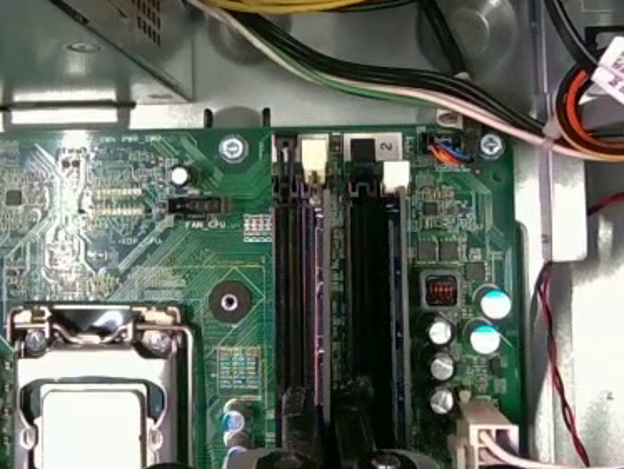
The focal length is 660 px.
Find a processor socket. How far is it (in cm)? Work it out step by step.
Location: (102, 373)
Edge pixels: (16, 415), (191, 410)
Size in the image = √((191 - 16)² + (415 - 410)²) = 175 px
Real size ≈ 4.9 cm
Distance from the camera = focal length · real size / size in the image = 660 · 4.9 / 175 = 18.5 cm
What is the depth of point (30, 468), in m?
0.18
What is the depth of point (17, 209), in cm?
19.3
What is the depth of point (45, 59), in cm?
13.8
